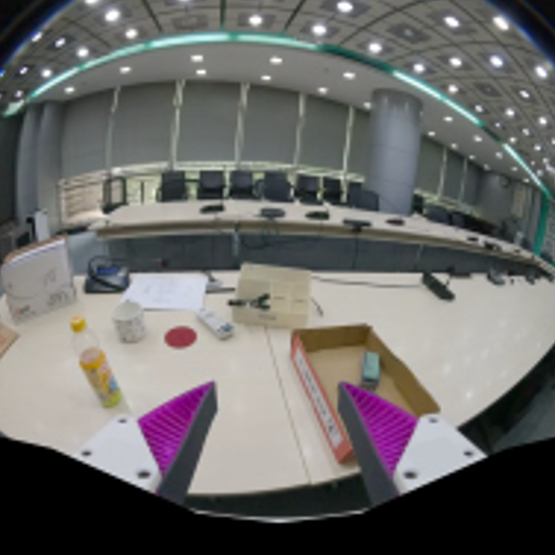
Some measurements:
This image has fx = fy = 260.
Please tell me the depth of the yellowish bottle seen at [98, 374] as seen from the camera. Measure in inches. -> 14.4 inches.
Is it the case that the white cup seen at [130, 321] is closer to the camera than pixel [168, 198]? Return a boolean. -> True
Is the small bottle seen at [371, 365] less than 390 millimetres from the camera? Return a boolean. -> False
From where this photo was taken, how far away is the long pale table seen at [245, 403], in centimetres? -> 48.1 centimetres.
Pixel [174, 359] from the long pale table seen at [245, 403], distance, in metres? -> 0.215 metres.
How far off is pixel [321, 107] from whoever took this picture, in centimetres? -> 506.7 centimetres.
